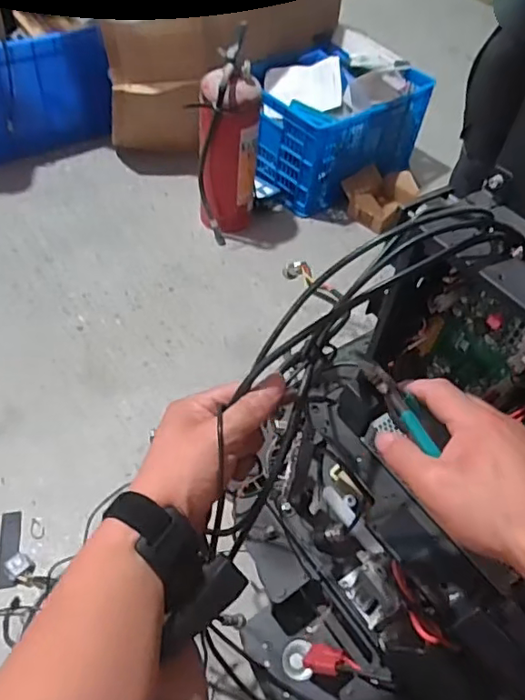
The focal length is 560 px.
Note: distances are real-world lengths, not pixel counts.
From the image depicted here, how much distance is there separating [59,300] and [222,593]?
3.335ft

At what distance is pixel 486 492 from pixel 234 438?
0.522 ft

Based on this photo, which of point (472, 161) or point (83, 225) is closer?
point (472, 161)

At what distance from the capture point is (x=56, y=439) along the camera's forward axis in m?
1.040

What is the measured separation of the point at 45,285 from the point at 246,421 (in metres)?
1.040

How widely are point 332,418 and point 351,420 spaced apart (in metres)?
0.022

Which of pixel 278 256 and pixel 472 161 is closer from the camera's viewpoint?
pixel 472 161

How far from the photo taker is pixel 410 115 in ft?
5.036

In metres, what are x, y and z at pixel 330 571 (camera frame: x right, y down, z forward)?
(0.091, 0.296, 0.752)

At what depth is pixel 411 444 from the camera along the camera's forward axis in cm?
38.4

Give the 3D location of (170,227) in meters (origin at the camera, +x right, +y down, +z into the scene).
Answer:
(-0.235, -0.311, 1.432)

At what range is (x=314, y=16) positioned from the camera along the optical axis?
1575 mm

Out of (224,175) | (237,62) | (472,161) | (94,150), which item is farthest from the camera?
(94,150)

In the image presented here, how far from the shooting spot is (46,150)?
159.7 centimetres

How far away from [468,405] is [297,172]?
1.181 metres

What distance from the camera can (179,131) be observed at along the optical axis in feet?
4.935

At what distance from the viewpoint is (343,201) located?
1.503 m

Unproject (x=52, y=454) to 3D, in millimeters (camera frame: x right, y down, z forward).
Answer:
(-382, 189, 1020)

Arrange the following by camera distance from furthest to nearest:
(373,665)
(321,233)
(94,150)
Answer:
(94,150) > (321,233) > (373,665)

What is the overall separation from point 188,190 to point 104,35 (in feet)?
1.330

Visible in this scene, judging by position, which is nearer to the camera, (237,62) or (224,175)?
(237,62)

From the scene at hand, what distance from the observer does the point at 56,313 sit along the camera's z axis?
4.047 ft

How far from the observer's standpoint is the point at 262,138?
4.808ft
